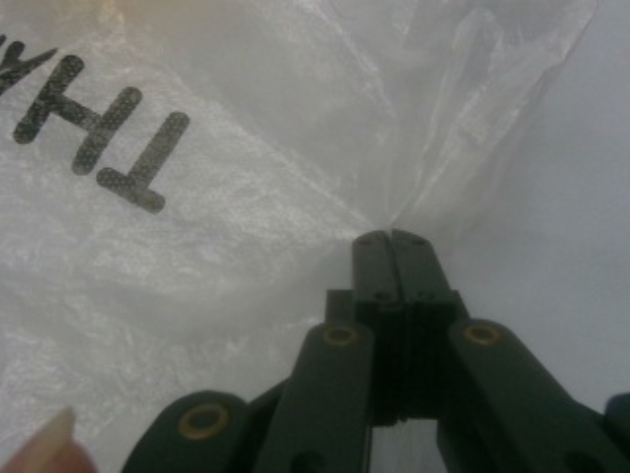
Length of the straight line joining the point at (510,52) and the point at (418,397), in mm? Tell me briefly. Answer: distance from the point at (510,52) to the point at (418,397) is roughly 102 mm
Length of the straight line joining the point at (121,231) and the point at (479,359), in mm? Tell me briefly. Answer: distance from the point at (121,231) to the point at (479,359) is roughly 113 mm
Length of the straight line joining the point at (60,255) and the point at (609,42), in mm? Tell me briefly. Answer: distance from the point at (60,255) to the point at (609,42) is roughly 183 mm
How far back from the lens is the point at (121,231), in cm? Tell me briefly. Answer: The point at (121,231) lies at roughly 13.6 cm from the camera.
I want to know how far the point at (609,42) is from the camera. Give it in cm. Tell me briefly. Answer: From the lens, the point at (609,42) is about 12.8 cm away.
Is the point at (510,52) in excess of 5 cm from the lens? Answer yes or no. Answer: Yes
